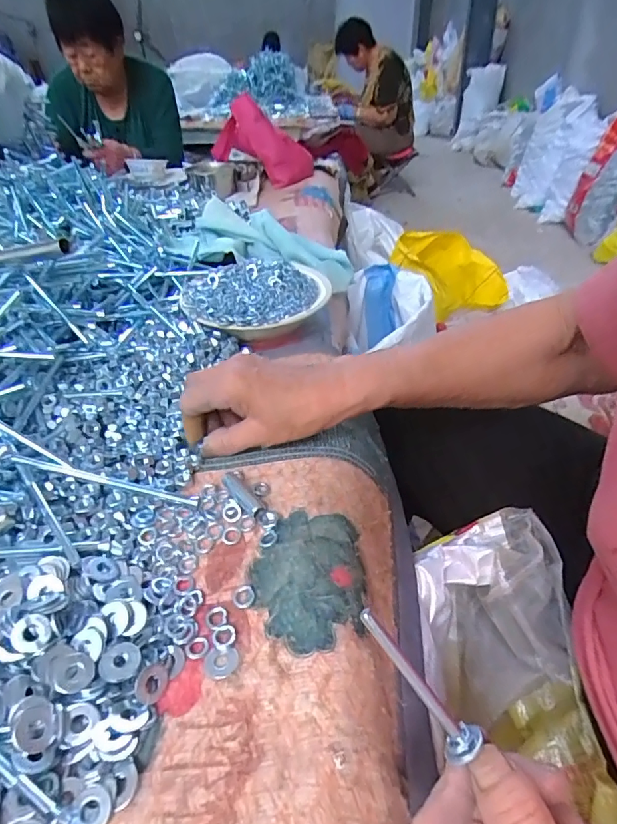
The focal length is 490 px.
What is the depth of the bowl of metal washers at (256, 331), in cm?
58.1
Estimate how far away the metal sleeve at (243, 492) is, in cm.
35.3
